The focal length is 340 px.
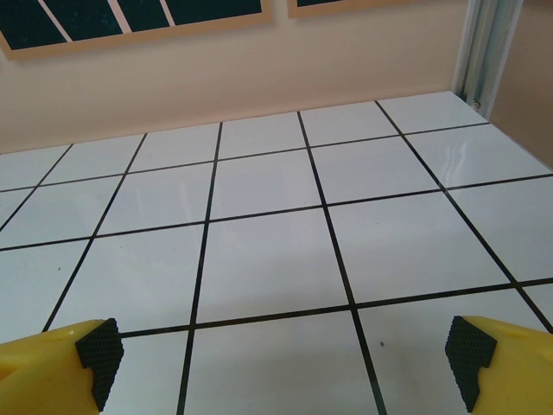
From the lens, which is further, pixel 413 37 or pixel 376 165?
pixel 413 37

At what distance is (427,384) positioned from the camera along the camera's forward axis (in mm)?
169

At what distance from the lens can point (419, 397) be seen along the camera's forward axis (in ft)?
0.540

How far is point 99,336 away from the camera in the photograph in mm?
84

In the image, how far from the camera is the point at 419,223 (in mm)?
257

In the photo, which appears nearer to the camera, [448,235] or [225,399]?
[225,399]

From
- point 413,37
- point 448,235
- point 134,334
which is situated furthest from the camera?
point 413,37

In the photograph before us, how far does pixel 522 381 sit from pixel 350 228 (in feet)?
0.644

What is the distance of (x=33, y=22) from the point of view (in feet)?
1.297

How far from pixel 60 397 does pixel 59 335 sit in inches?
0.59

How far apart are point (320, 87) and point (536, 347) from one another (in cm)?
43.0

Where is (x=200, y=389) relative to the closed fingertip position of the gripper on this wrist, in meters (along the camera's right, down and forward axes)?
(-0.043, 0.060, 0.087)

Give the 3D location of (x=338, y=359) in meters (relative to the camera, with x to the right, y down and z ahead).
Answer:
(0.034, 0.080, 0.184)

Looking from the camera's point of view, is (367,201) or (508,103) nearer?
(367,201)

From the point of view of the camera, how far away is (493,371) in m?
0.075

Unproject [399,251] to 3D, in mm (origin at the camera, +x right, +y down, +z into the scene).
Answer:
(86, 28, 238)

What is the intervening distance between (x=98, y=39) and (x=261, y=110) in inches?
8.42

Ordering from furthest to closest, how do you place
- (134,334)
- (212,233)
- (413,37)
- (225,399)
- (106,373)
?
(413,37) > (212,233) > (134,334) > (225,399) > (106,373)

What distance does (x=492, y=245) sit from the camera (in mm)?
231

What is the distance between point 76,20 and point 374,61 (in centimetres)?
36.6

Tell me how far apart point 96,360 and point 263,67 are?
1.371 feet

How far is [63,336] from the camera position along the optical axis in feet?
0.257

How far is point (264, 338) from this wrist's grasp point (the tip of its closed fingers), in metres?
0.114

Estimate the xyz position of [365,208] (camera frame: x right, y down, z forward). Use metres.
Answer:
(0.073, -0.002, 0.277)

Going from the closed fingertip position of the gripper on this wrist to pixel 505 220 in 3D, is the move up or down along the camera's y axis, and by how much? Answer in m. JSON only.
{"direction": "up", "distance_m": 0.027}

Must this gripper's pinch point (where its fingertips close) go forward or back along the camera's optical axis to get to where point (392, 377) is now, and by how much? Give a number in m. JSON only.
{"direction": "forward", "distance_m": 0.080}

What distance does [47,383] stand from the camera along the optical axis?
66 millimetres
